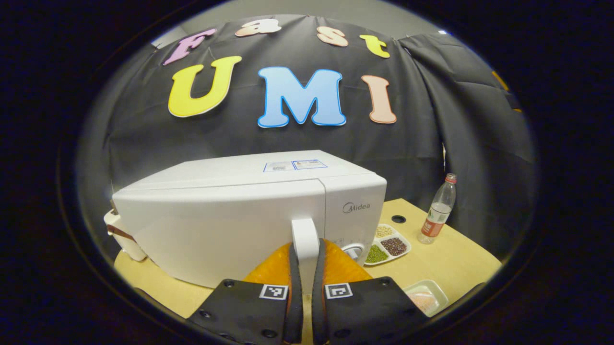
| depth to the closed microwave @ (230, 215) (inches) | 5.0 |
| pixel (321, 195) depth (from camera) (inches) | 5.5 |
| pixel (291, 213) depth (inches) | 5.4 |
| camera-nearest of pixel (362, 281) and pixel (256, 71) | pixel (362, 281) |
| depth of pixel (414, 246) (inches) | 12.8 |
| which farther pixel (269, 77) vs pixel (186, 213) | pixel (269, 77) |
